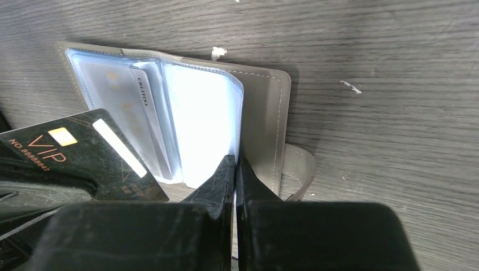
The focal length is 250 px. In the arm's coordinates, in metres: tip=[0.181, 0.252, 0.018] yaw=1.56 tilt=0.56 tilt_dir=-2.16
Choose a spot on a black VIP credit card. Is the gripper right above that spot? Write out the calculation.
Black VIP credit card: at (77, 147)
Going straight down, the gripper lands at: (241, 156)
Gap right in the picture ≈ -0.072 m
Gap up in the picture ≈ 0.019 m
Picture right, in the arm's axes = (cos(yaw), sin(yaw)) = (cos(1.56), sin(1.56)) = (0.011, 1.000)
Picture up, in the arm's axes = (-sin(yaw), cos(yaw)) = (-1.000, 0.011)
Move = gap right × picture right + gap up × picture up = -0.072 × (0.011, 1.000) + 0.019 × (-1.000, 0.011) = (-0.020, -0.072) m
Target = tip + move = (0.181, 0.252) + (-0.020, -0.072) = (0.161, 0.180) m
Length of the move = √((-0.020)² + (-0.072)²) = 0.075 m
Lined up (within 0.02 m)? 0.075 ≥ 0.02, so no
